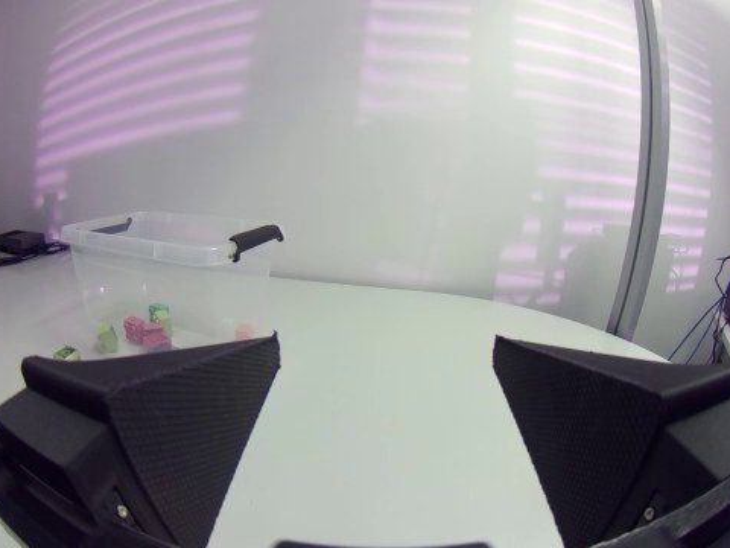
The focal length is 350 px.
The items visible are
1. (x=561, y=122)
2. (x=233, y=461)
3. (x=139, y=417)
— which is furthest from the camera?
(x=561, y=122)

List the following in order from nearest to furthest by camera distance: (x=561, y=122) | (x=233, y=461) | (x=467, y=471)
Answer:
(x=233, y=461)
(x=467, y=471)
(x=561, y=122)

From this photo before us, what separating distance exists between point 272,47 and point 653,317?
136.1 centimetres

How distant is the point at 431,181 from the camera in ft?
2.491

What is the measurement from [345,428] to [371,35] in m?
0.789

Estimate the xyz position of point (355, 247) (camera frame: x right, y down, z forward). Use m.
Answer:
(-0.023, -0.062, 0.806)

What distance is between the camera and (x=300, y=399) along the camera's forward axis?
37.7 centimetres

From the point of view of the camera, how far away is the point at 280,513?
0.221m

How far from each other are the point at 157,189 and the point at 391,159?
2.032ft

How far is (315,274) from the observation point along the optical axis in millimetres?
828

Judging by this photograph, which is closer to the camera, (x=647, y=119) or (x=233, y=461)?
(x=233, y=461)

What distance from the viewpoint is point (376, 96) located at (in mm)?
712

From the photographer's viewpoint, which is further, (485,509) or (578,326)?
(578,326)

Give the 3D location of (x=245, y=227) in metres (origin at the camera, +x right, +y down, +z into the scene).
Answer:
(-0.166, -0.063, 0.457)

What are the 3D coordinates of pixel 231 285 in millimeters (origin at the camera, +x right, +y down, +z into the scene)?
(-139, 13, 342)

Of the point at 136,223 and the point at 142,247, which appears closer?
the point at 142,247

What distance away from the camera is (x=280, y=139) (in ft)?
2.448

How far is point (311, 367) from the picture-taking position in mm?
449

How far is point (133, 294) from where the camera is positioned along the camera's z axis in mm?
331

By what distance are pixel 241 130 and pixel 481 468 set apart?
0.811 metres

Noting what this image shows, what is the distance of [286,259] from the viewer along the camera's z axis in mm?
821

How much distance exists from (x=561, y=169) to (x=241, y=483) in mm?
887

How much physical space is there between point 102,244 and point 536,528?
1.637ft
